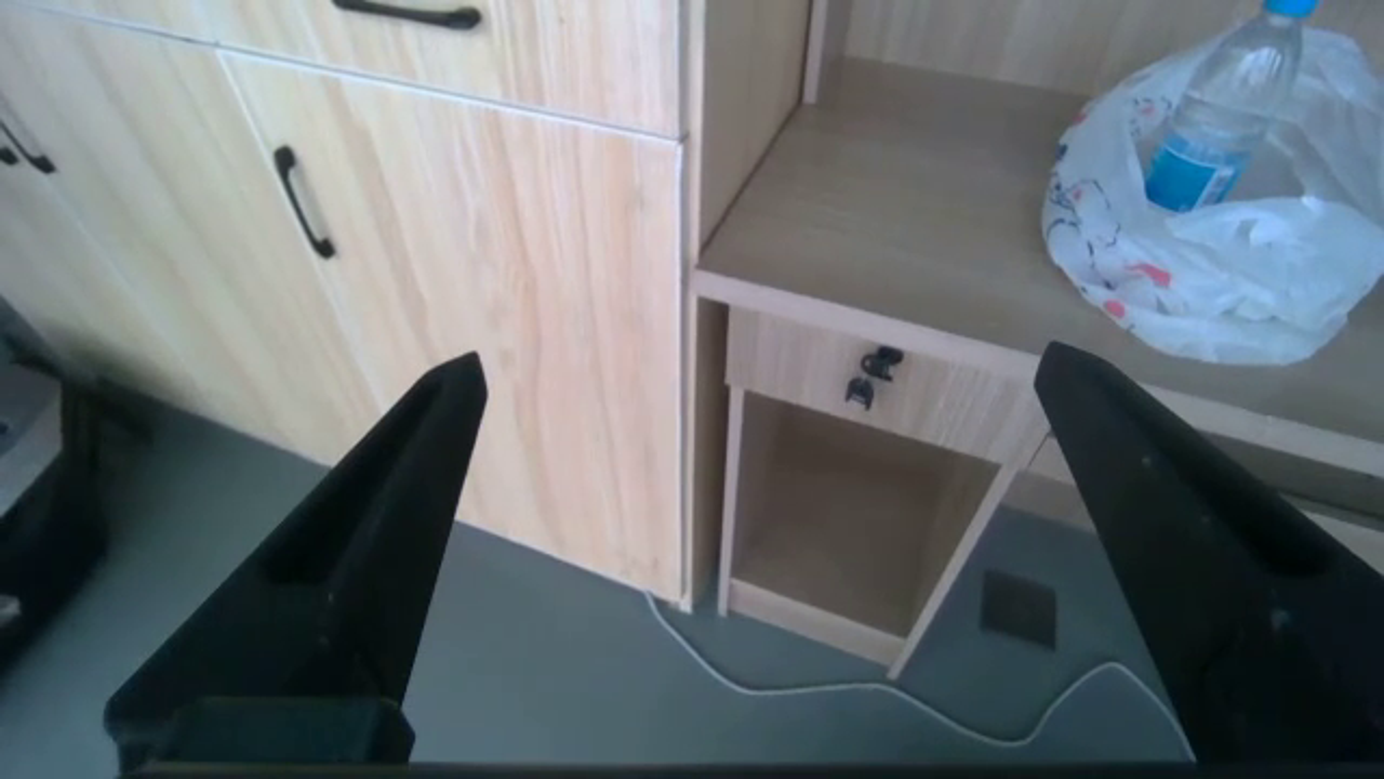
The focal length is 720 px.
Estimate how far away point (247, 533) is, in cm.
113.5
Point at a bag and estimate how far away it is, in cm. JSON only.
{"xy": [1233, 280], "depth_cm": 48.5}
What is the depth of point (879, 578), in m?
1.016
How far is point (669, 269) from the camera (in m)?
0.608
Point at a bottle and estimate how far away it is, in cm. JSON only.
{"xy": [1246, 74], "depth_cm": 49.8}
